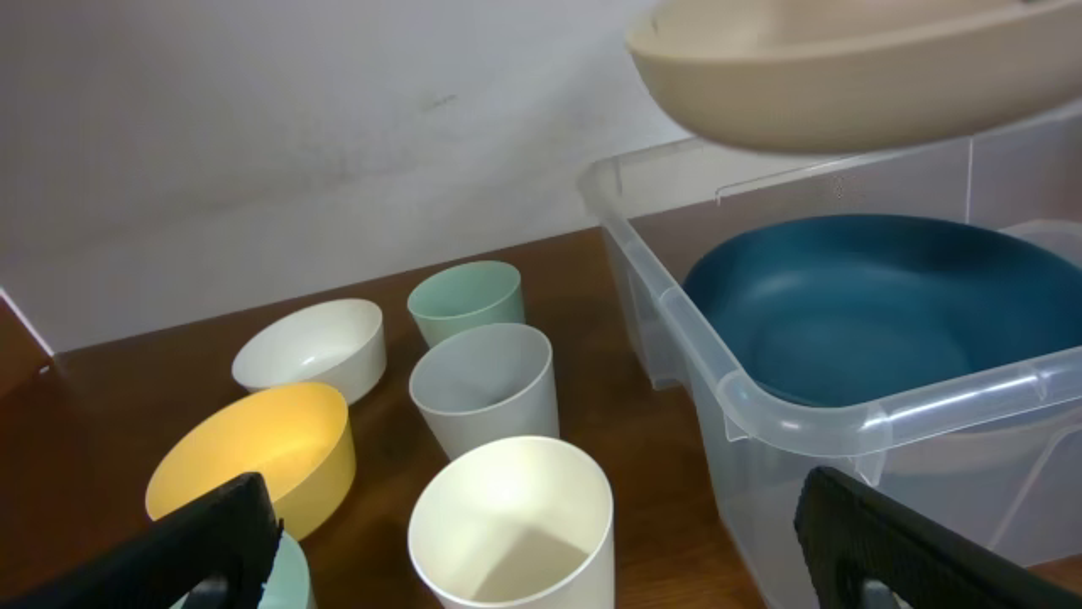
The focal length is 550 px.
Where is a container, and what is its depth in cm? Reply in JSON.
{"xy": [964, 445], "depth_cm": 16.0}
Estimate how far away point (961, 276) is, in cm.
33.0
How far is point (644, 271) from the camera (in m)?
0.23
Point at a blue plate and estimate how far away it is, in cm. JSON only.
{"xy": [863, 307], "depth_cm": 35.8}
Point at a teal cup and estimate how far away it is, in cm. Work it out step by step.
Location: (467, 296)
Edges: (413, 315), (519, 286)
Size in pixels = √((519 - 413)² + (315 - 286)²) = 110 px
Actual size ≈ 7.5 cm
Depth = focal length × actual size / size in pixels = 550 × 7.5 / 110 = 37.5 cm
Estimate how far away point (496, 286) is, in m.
0.39
